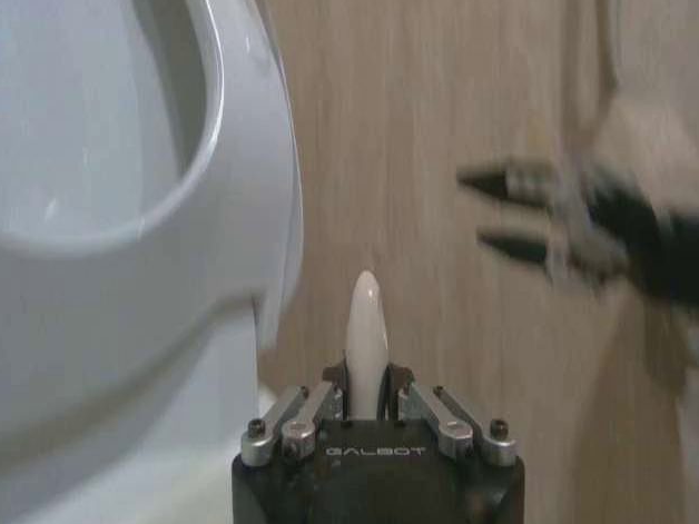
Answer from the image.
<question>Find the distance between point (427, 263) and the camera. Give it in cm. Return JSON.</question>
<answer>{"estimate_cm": 57.3}</answer>
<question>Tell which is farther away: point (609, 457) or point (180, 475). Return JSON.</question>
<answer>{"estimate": "point (609, 457)"}</answer>
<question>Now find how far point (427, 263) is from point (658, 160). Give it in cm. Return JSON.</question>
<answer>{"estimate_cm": 31.3}</answer>
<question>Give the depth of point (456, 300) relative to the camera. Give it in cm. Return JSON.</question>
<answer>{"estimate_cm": 55.5}</answer>
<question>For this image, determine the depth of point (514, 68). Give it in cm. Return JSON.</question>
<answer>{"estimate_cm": 53.1}</answer>
